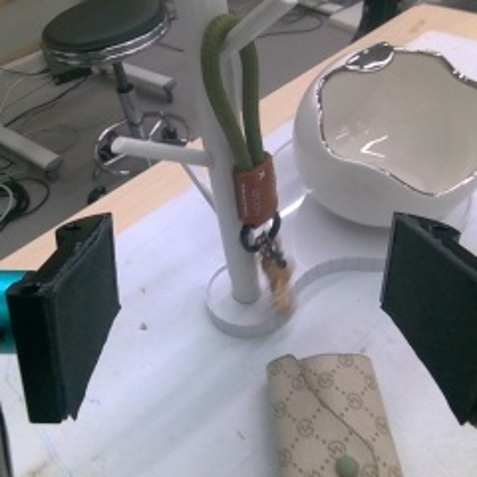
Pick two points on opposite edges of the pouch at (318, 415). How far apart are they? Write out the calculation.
Actual span ≈ 6.0 cm
Edge pixels: (273, 415), (386, 415)
Apparent span = 386 - 273 = 113 px
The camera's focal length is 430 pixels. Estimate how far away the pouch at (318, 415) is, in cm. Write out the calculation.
Depth = focal length * actual span / apparent span = 430 * 6.0 / 113 = 22.8 cm
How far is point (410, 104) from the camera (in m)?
0.33
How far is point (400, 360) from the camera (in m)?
0.27
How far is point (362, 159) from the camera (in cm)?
34.0
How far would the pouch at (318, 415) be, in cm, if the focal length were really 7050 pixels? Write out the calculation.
Depth = focal length * actual span / apparent span = 7050 * 6.0 / 113 = 374.3 cm
